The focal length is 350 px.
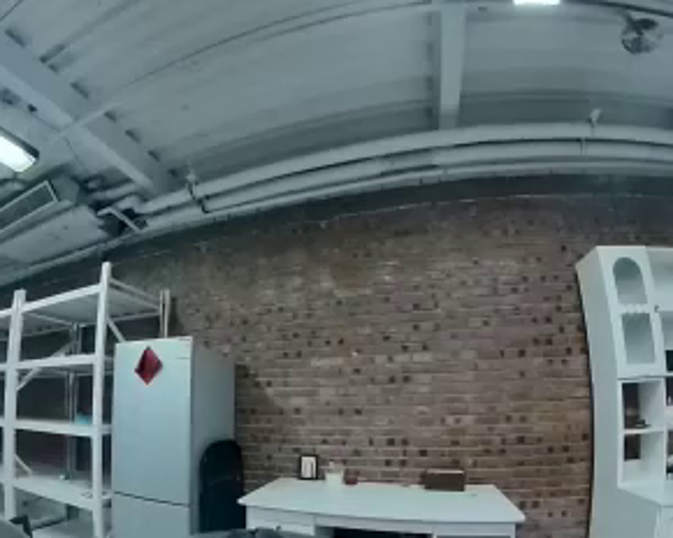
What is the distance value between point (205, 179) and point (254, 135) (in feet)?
1.921

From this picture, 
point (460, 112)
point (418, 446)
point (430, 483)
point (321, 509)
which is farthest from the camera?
point (460, 112)

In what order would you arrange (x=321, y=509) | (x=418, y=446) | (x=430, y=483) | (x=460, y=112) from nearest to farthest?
1. (x=321, y=509)
2. (x=430, y=483)
3. (x=418, y=446)
4. (x=460, y=112)

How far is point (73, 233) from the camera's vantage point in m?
2.354

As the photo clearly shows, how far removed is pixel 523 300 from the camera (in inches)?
76.38

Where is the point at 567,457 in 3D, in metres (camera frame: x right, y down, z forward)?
(1.287, 0.906, 1.599)

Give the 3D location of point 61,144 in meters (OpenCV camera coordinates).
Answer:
(-1.760, -0.955, 1.935)

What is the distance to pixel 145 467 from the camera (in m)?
1.333

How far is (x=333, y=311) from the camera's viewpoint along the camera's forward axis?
6.884ft

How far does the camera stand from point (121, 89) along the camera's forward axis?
1.709 metres

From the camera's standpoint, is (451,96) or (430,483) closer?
(430,483)

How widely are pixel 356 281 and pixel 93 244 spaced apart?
6.999 feet

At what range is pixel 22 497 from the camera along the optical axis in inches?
70.99

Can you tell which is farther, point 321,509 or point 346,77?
point 346,77

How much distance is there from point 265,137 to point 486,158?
132.3 centimetres

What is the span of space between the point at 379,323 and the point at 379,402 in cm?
44.8

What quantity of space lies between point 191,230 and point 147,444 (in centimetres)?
163.4

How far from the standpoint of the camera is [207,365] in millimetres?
1684

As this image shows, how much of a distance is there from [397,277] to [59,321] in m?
2.464

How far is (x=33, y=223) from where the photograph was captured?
2.176 metres

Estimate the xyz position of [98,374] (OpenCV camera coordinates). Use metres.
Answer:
(-1.235, 0.507, 1.490)

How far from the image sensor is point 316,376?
77.61 inches

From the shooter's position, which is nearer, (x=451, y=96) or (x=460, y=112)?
(x=451, y=96)
